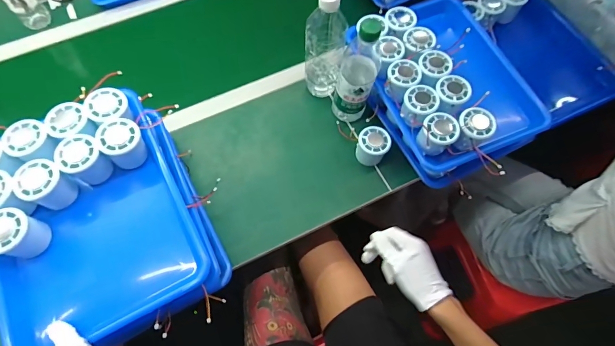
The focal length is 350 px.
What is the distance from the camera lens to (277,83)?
71.9 centimetres

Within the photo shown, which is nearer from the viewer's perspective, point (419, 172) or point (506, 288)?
point (419, 172)

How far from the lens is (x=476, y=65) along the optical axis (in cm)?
71.4

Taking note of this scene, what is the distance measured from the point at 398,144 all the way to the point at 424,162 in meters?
0.08

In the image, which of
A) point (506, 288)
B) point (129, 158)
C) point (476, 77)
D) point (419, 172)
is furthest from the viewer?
point (506, 288)

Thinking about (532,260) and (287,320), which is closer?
(287,320)

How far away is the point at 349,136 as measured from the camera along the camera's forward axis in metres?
0.68

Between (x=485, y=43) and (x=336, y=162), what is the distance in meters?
0.37

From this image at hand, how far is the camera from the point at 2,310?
0.42m

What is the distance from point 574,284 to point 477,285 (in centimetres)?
24.9

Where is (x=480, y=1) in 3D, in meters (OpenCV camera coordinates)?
(0.372, -0.369, 0.770)

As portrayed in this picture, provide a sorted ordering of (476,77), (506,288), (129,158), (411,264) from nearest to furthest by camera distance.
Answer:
1. (411,264)
2. (129,158)
3. (476,77)
4. (506,288)

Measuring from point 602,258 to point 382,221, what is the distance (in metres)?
0.60

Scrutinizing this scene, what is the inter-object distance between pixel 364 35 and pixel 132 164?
39.8cm

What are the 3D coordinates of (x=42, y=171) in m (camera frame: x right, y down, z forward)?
(-0.354, -0.002, 0.452)

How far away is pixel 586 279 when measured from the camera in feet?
2.23

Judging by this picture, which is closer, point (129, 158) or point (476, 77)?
point (129, 158)

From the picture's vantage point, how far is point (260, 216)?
0.64m

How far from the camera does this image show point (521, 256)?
29.74 inches

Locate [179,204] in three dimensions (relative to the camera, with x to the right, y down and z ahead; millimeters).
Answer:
(-177, 44, 475)

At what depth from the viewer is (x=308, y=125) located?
0.70 m

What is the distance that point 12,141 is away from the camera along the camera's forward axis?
467mm

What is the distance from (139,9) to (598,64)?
1017 millimetres
